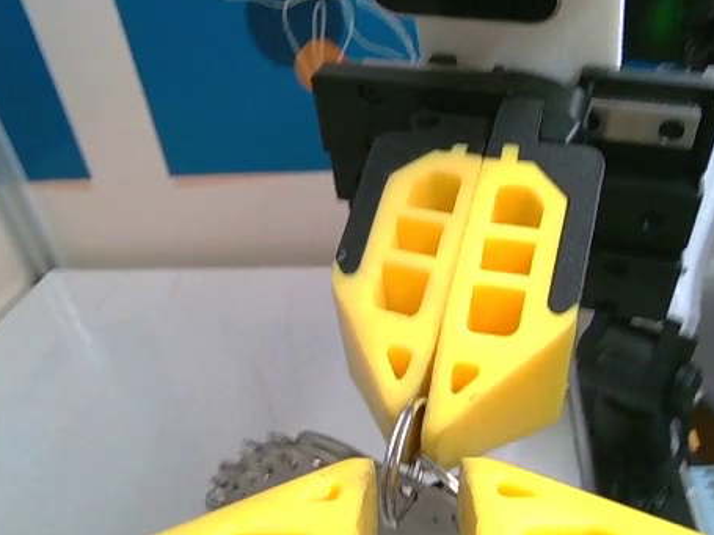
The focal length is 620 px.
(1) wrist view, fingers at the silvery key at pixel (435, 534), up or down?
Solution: down
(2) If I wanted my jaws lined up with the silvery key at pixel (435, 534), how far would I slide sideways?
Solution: right: 0.3 cm
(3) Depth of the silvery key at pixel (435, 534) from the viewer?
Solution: 11.2 cm
